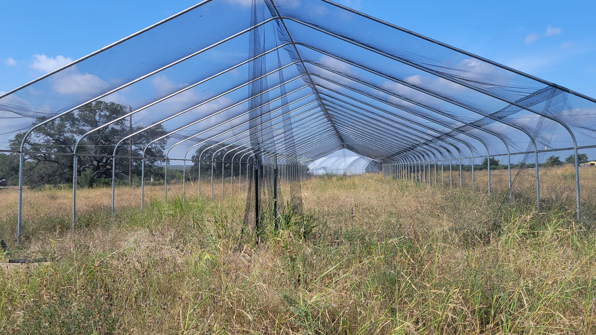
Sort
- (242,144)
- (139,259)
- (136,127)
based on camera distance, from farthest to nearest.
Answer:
(242,144)
(136,127)
(139,259)

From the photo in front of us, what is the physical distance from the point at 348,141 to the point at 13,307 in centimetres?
2118

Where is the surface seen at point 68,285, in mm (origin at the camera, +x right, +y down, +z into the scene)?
(-1931, 995, 3403)

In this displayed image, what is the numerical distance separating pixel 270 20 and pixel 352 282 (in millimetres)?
3581

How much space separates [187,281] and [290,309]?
1.02m

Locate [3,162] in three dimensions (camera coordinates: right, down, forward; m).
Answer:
(-4.72, -0.09, 6.42)

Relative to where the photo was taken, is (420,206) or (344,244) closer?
(344,244)

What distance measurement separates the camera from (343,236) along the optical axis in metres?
4.67

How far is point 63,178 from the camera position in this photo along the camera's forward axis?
792 cm

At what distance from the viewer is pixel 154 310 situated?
299cm

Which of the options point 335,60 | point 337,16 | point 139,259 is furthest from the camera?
point 335,60

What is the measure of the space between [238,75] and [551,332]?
570 cm

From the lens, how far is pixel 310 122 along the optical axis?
46.4ft

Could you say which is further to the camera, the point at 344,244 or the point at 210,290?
the point at 344,244

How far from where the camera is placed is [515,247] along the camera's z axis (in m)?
3.98

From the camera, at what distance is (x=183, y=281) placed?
3.52 meters

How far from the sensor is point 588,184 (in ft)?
20.3

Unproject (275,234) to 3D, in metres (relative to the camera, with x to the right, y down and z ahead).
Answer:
(-0.25, 0.74, 4.41)

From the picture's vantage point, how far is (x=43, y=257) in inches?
166

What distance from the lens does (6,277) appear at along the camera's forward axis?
378 cm

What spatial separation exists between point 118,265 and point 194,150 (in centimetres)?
799

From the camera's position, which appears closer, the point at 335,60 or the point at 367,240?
the point at 367,240

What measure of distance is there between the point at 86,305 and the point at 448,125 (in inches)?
344
